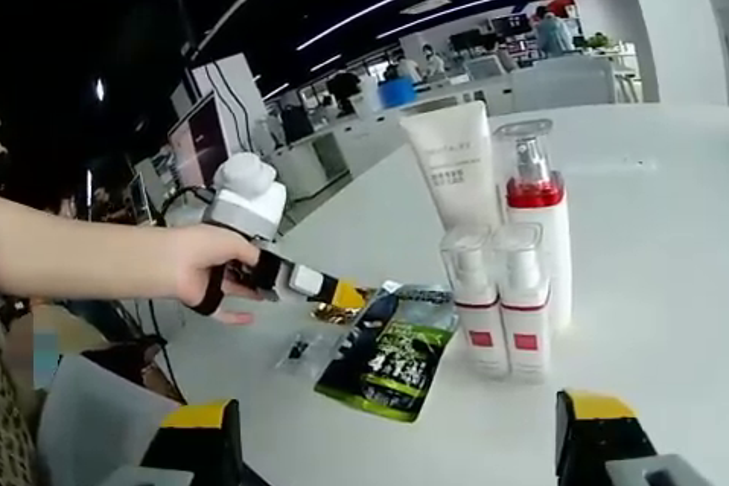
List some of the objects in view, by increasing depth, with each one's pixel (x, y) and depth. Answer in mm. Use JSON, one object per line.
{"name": "small white bottle", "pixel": [524, 281], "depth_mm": 162}
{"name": "small white bottle", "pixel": [464, 250], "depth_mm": 173}
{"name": "small white bottle", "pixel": [534, 192], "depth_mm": 182}
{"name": "white squeeze tube", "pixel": [452, 147], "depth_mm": 198}
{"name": "clear plastic packet", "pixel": [308, 355], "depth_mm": 325}
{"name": "computer monitor", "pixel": [198, 143], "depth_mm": 626}
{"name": "computer monitor", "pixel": [139, 198], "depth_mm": 1121}
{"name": "computer monitor", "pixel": [489, 66], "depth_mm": 2877}
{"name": "computer monitor", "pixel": [515, 23], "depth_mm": 3506}
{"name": "computer monitor", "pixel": [471, 38], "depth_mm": 4133}

